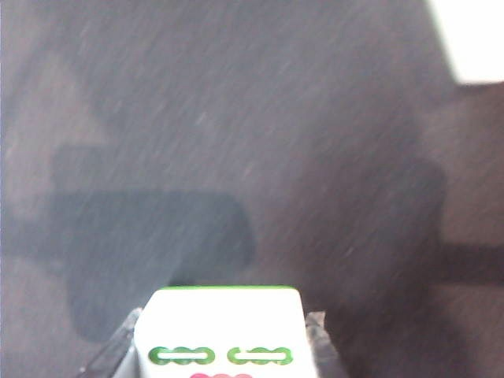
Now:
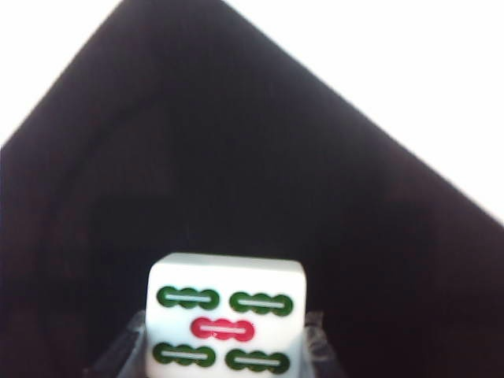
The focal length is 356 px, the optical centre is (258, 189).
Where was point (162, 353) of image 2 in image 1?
moved
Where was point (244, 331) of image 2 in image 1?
out of view
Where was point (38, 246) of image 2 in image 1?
out of view
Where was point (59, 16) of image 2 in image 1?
out of view
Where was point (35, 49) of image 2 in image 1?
out of view
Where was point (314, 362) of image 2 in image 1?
on the gripper
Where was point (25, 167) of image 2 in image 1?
out of view
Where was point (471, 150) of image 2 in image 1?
out of view
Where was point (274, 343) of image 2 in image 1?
out of view
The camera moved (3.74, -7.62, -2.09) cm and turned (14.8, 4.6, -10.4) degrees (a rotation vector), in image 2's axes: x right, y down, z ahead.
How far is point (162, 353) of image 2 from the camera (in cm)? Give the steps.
Same point in image 1: it moved, so can't triangulate
Estimated depth ≈ 9.8 cm
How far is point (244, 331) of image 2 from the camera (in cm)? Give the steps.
Same point in image 1: out of view, so can't triangulate
Estimated depth ≈ 9.7 cm
